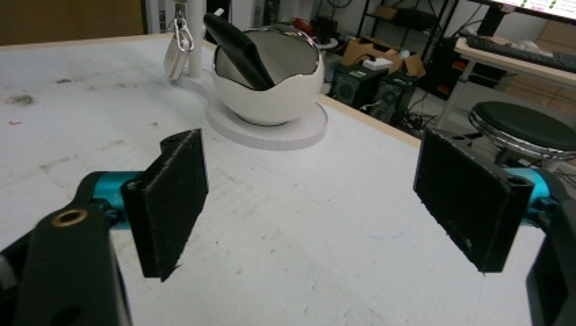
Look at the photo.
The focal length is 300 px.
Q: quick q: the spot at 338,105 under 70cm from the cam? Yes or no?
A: Yes.
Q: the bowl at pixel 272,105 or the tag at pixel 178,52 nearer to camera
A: The closer one is the bowl.
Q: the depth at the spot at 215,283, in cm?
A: Close to 20.7cm.
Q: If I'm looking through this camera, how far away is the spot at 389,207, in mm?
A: 304mm.
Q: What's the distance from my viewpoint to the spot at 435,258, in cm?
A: The spot at 435,258 sits about 25.9cm away.
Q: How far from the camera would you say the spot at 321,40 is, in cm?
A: It's 311.6cm away.
